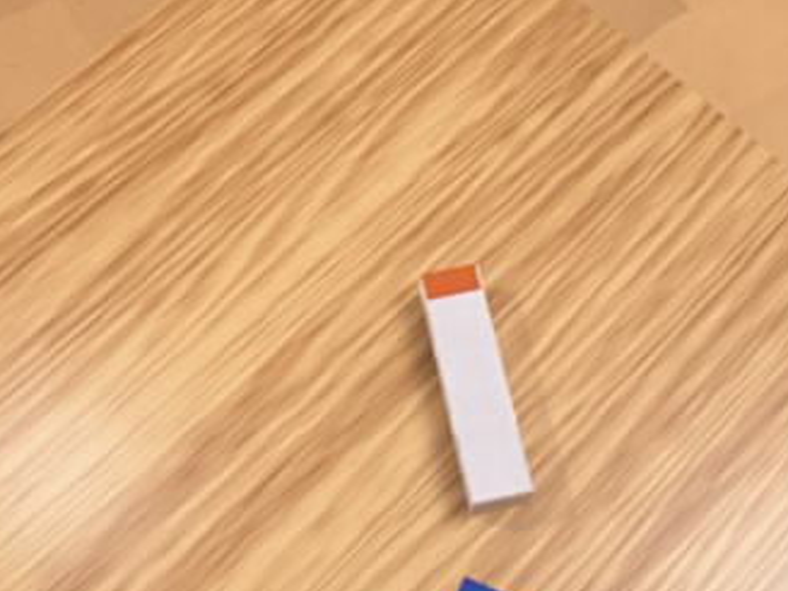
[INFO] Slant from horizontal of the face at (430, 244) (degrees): 0°
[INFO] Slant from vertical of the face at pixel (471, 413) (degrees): 90°
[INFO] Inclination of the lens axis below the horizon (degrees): 68°
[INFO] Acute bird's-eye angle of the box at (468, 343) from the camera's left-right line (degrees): 79°
